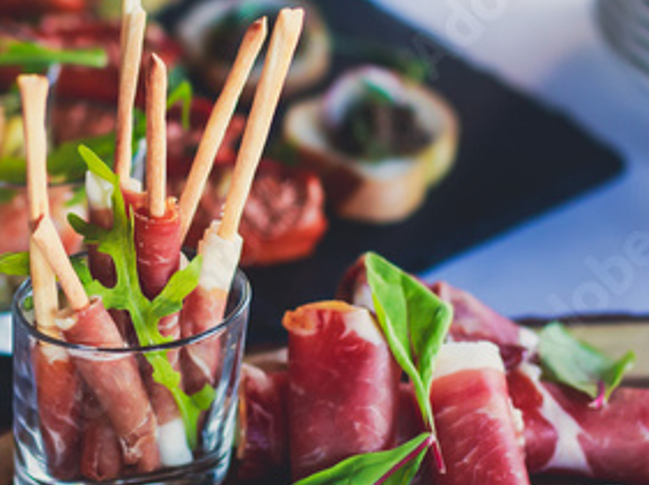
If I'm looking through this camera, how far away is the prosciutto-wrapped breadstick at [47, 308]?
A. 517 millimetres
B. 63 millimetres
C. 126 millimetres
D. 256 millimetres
A. 517 millimetres
